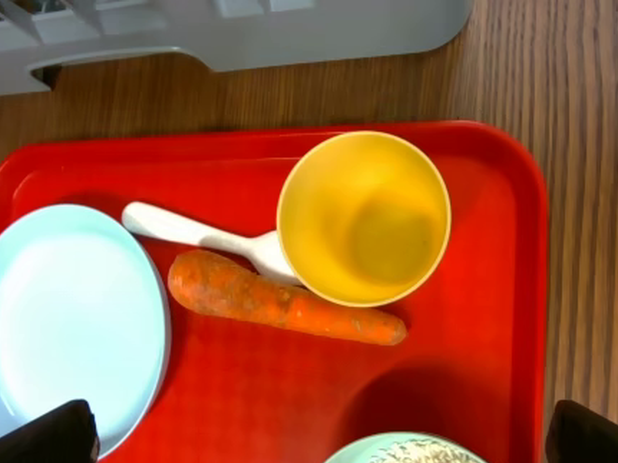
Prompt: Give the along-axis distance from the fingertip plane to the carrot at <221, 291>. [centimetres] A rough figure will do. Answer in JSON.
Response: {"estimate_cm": 16}

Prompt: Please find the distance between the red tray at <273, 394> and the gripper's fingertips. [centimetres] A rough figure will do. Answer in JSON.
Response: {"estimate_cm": 21}

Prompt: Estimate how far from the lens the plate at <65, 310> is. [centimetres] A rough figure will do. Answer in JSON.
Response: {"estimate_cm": 34}

